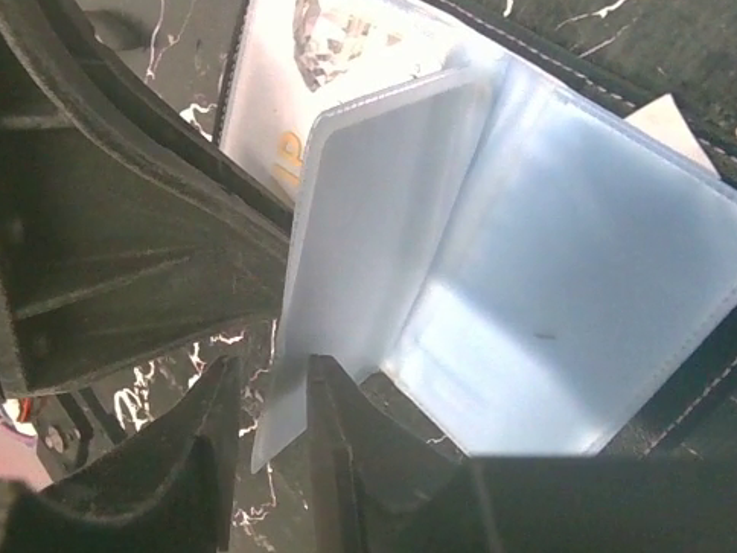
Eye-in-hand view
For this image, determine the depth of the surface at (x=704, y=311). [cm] 13.2 cm
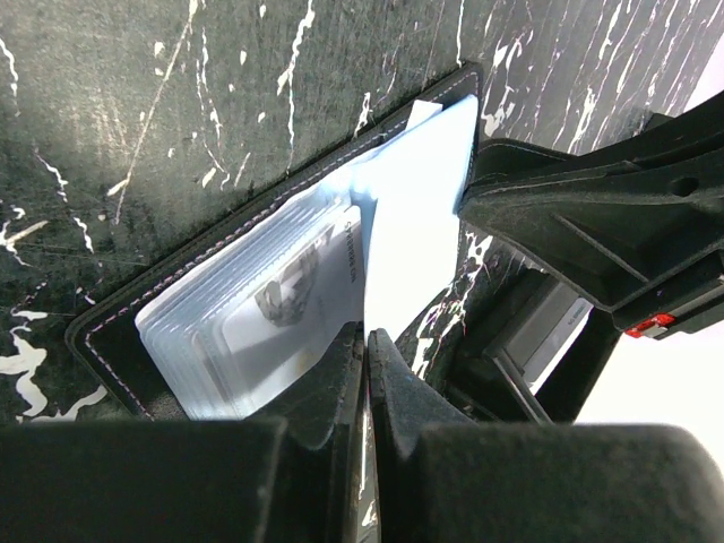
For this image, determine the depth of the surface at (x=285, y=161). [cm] 13.1 cm
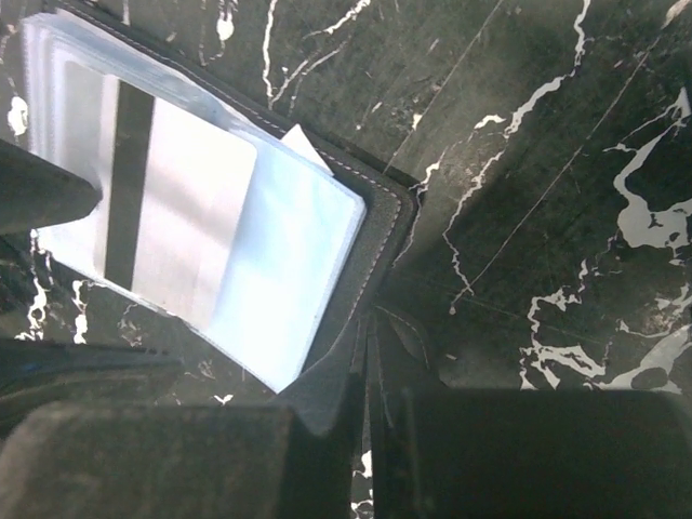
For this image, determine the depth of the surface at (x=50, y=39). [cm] 16.0 cm
